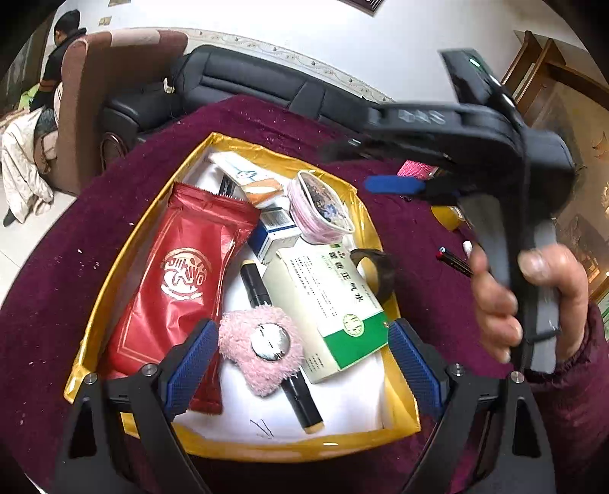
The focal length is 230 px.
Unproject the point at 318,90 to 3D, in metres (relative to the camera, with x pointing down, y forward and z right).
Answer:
(-1.055, 1.220, 0.090)

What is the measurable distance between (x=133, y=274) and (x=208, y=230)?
6.8 centimetres

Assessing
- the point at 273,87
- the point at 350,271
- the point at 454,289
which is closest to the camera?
the point at 350,271

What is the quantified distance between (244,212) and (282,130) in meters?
0.377

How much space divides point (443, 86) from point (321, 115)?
43.49 inches

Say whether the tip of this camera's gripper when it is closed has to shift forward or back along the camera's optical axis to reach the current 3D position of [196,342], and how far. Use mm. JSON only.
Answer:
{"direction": "back", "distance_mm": 43}

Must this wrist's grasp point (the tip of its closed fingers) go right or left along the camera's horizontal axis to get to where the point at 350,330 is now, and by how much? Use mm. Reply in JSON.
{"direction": "right", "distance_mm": 33}

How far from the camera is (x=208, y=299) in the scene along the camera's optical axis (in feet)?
0.471

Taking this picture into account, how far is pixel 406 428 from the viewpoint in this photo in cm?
12.9

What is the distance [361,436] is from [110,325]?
0.186 metres

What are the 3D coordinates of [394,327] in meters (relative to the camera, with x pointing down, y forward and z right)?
(0.034, 0.103, 0.044)

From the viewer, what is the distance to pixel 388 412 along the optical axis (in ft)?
0.489

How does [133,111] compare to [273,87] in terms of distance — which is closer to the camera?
[133,111]

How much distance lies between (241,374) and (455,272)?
0.468 meters

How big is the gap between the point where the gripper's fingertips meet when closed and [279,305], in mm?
48

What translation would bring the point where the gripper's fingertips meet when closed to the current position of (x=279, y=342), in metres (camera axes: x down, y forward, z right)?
(0.018, 0.005, -0.015)

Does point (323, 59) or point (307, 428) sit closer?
point (307, 428)

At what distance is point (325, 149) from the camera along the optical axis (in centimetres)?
16.4

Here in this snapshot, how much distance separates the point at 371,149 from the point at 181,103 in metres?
1.497

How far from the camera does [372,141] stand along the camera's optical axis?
0.131 meters

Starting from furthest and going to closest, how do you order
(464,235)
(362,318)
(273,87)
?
1. (273,87)
2. (464,235)
3. (362,318)

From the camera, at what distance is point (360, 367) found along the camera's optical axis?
0.186 metres

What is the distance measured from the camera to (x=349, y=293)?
0.590 ft

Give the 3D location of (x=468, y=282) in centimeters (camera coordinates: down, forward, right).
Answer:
(6.0, 43.4, 37.3)

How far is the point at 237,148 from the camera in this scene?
27.8 centimetres

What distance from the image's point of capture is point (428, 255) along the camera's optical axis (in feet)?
1.337

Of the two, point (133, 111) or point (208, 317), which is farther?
point (133, 111)
